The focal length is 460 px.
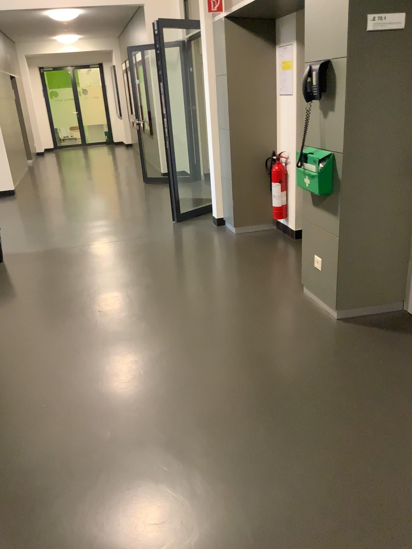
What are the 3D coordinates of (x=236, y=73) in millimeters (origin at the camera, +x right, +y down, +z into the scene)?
(298, -1881, 4387)

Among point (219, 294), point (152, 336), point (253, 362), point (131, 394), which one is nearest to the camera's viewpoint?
point (131, 394)

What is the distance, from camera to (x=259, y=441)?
6.72 ft

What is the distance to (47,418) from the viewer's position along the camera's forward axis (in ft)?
7.56

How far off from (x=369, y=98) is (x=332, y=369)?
4.99 ft

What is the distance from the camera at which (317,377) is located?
2463 millimetres

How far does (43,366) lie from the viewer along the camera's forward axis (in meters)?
2.75

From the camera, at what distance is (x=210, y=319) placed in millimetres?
3180

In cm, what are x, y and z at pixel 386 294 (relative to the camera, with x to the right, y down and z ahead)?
(120, 17, 302)

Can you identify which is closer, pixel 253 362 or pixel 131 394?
pixel 131 394

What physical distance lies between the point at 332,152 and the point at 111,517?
7.34ft

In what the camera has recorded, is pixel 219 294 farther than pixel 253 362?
Yes

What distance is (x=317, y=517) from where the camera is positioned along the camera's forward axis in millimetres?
1668

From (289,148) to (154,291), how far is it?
1961 millimetres

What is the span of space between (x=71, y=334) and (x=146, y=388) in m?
0.87

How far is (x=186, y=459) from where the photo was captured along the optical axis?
1.99 m

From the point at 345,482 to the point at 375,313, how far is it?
1467 mm

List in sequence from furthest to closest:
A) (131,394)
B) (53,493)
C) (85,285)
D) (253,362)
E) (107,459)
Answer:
(85,285) > (253,362) > (131,394) > (107,459) > (53,493)

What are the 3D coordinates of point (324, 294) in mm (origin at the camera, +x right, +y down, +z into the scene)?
(818, 174, 3137)

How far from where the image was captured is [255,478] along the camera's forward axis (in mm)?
1857

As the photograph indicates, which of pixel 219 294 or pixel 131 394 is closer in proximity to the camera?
pixel 131 394

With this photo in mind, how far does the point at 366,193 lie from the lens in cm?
274

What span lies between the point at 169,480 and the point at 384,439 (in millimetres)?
950
